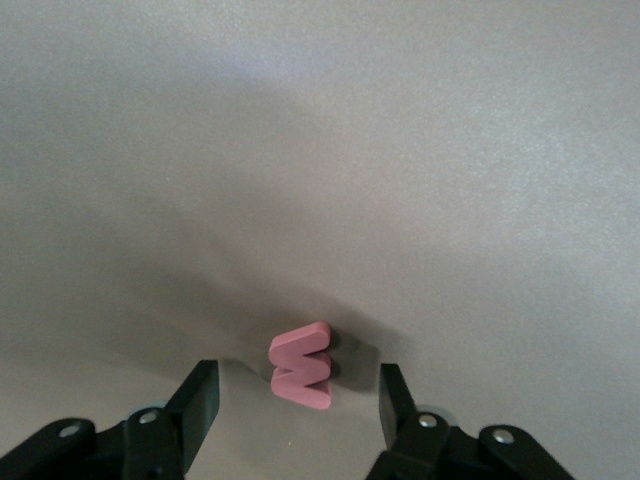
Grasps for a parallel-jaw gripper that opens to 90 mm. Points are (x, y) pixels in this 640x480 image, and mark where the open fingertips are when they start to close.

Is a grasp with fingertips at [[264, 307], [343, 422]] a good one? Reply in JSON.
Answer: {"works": true}

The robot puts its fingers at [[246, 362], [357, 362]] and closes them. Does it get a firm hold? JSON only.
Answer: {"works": true}

